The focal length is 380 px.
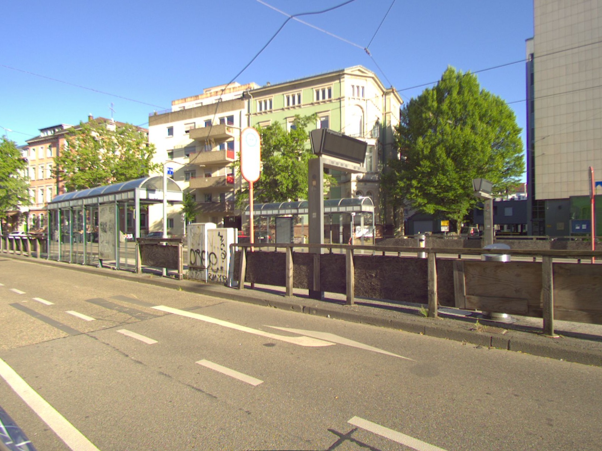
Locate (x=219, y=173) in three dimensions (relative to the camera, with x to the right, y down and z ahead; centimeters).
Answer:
(-921, -579, 4227)

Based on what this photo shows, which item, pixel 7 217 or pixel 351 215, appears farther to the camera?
pixel 7 217

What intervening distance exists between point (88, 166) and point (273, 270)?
42755mm

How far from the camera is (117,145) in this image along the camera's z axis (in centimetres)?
4629

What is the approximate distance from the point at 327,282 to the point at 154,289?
15.8 ft

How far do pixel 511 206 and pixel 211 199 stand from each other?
167 ft

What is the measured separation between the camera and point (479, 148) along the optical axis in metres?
27.8

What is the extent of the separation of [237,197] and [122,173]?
689 inches

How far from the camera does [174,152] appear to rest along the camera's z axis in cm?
4526

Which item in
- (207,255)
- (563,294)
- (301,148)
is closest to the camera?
(563,294)

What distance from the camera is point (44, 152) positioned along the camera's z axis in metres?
57.7

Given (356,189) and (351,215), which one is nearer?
(351,215)

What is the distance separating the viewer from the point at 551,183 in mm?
33644

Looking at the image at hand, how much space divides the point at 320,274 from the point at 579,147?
3520 centimetres

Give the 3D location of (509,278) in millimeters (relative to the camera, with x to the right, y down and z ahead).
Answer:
(2721, 673, 4986)

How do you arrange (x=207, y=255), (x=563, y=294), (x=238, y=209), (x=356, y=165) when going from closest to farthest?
1. (x=563, y=294)
2. (x=356, y=165)
3. (x=207, y=255)
4. (x=238, y=209)

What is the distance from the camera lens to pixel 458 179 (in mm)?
31823

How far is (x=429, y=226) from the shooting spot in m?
50.3

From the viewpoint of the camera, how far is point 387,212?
40.4 m

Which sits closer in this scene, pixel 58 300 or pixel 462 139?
pixel 58 300

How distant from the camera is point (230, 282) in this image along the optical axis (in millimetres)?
8729

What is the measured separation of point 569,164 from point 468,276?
115ft

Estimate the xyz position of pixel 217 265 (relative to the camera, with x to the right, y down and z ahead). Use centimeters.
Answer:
(-198, 93, 887)
